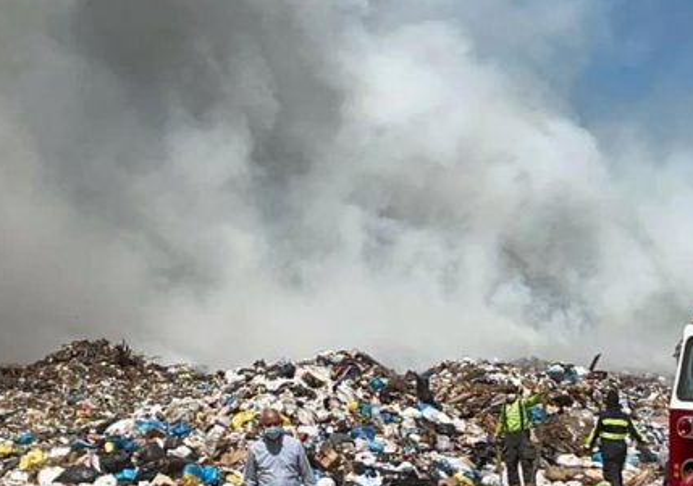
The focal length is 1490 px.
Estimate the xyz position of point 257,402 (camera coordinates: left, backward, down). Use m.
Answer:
(1.39, -23.39, 2.51)

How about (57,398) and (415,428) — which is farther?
(57,398)

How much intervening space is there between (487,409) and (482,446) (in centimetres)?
248

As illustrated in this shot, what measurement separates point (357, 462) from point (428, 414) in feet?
10.9

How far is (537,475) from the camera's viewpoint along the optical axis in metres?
21.2

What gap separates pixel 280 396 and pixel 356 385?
1.92 m

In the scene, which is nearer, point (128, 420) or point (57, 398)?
point (128, 420)

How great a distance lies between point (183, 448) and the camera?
21.3 m

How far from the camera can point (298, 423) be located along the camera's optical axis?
22241 millimetres

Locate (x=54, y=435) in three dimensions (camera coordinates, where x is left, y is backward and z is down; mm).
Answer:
(4590, -23684, 3025)

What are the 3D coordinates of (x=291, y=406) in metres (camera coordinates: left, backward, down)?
(0.84, -22.92, 2.51)

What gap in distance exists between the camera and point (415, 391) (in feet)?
83.9

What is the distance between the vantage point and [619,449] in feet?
58.2

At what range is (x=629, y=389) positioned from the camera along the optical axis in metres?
30.8

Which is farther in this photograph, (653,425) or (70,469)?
(653,425)

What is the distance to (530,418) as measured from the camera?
2142 cm

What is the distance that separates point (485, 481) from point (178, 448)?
440cm

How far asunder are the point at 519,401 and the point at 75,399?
37.4ft

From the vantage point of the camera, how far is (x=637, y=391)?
101 feet

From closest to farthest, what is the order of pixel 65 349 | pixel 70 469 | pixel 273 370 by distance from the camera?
pixel 70 469 → pixel 273 370 → pixel 65 349

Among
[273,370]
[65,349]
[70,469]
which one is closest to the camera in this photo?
[70,469]

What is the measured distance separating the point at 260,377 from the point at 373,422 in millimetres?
2956

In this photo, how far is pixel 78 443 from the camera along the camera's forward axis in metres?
21.9
